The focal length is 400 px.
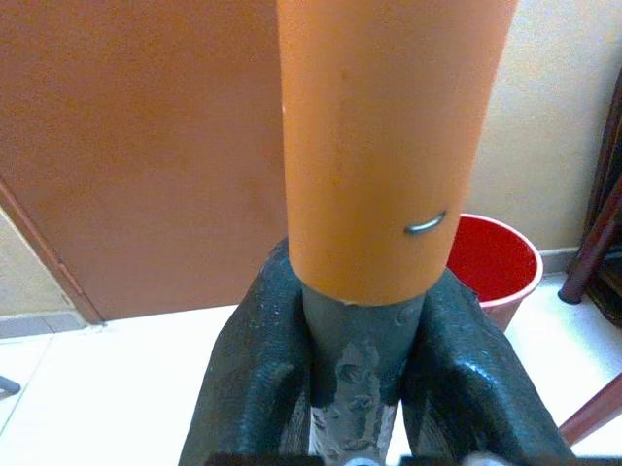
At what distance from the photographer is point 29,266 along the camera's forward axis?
95.2cm

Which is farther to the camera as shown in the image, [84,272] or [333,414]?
[84,272]

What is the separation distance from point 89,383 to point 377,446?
106.2 centimetres

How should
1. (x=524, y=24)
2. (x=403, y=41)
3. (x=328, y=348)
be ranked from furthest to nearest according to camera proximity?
(x=524, y=24)
(x=328, y=348)
(x=403, y=41)

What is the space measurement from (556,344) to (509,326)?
0.337ft

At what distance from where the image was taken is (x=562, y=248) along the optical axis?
1.05 meters

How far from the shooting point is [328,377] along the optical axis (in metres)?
0.07

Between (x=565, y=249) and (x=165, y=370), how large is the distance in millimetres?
1060

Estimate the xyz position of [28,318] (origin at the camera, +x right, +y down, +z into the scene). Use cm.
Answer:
(-75.5, 22.7, 104.1)

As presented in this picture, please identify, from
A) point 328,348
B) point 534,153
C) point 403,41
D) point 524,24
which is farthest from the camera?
point 534,153

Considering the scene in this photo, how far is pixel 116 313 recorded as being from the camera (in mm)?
1072

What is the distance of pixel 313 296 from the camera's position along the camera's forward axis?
6.2 cm

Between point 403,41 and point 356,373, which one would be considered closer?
point 403,41

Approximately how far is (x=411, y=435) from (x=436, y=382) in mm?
18

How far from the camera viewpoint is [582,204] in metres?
0.96

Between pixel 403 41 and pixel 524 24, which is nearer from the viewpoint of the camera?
pixel 403 41

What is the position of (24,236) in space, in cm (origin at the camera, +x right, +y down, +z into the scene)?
(-66.0, 0.7, 89.8)

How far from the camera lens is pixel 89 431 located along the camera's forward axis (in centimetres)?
85.0

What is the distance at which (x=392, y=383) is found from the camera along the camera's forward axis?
7.2cm

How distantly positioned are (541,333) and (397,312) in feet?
3.46

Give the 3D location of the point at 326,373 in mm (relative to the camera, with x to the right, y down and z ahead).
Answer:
(2, 25, 70)

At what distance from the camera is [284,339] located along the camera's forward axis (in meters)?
0.06

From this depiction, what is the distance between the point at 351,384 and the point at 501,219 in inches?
39.81
